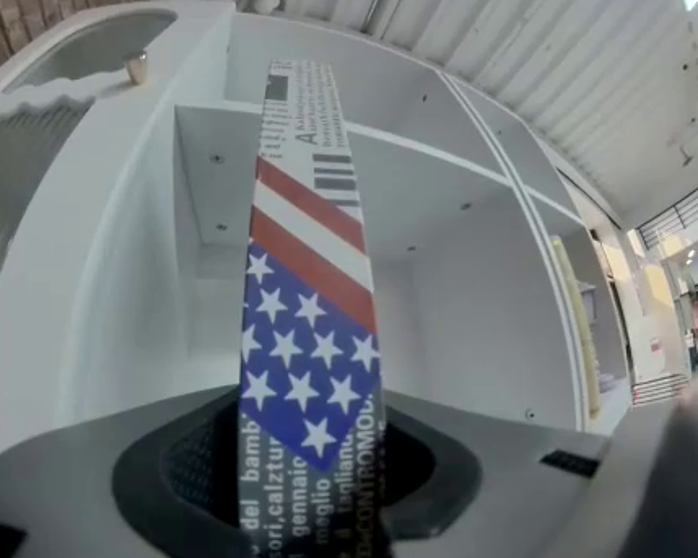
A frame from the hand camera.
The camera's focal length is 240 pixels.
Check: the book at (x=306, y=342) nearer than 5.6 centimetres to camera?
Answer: No.
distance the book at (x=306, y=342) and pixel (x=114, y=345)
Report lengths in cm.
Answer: 11.2 centimetres.
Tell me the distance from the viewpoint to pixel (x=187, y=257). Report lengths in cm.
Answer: 24.6 centimetres.
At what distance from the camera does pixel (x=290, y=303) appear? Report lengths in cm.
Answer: 7.8 centimetres.
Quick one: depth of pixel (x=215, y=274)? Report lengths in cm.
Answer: 31.6 centimetres.
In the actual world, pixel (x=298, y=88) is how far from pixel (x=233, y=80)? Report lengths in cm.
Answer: 38.9 centimetres.
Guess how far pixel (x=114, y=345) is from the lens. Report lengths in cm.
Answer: 9.2 centimetres.
